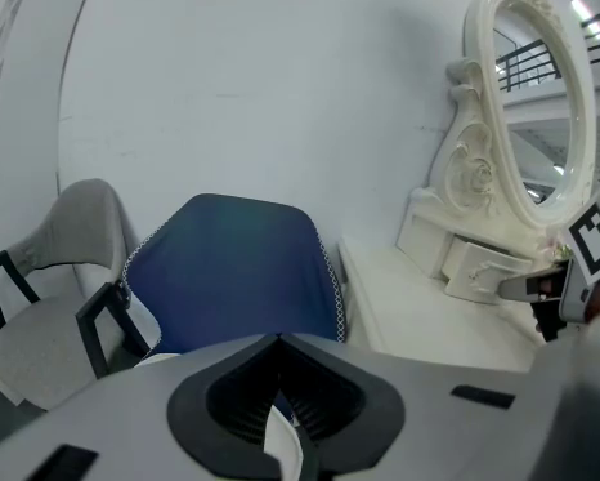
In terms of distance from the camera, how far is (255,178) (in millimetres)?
385

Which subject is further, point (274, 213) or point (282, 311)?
point (274, 213)

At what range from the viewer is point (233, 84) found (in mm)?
322

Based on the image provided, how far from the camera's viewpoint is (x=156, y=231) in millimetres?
356

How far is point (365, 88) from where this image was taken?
318 mm

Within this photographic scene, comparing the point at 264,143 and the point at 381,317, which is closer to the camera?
the point at 381,317

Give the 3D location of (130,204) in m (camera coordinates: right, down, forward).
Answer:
(-0.465, -0.102, 0.419)

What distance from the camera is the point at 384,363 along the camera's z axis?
72mm

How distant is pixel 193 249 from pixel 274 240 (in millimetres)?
168

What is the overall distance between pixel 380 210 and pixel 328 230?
0.376 ft

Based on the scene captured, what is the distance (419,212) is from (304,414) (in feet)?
1.217

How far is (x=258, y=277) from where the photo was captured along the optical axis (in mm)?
357

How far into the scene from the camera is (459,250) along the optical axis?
0.825ft

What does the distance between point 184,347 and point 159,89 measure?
0.633 m

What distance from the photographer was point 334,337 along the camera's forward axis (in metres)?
0.316

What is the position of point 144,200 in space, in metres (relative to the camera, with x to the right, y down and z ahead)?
(-0.404, -0.107, 0.413)

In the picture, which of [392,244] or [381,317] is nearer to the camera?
[381,317]

